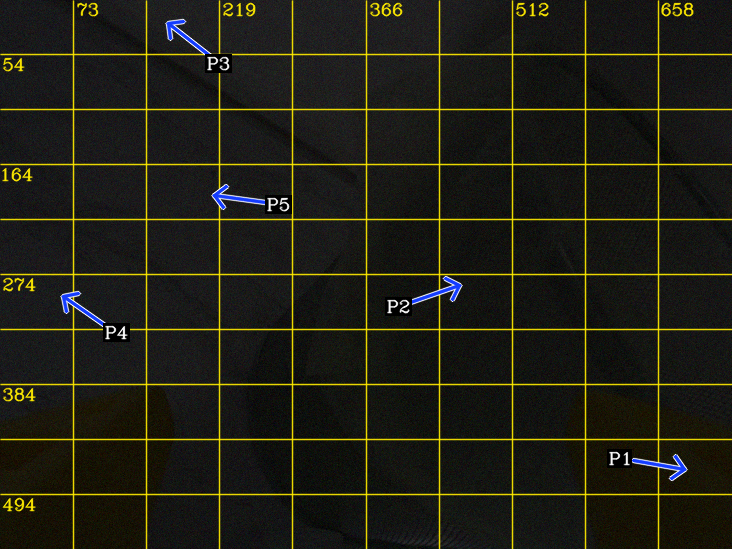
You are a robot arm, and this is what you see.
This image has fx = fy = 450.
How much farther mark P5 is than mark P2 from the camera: 279 millimetres.
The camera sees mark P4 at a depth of 305 millimetres.
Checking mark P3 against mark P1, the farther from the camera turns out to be mark P3.
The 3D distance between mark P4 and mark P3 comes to 308 millimetres.
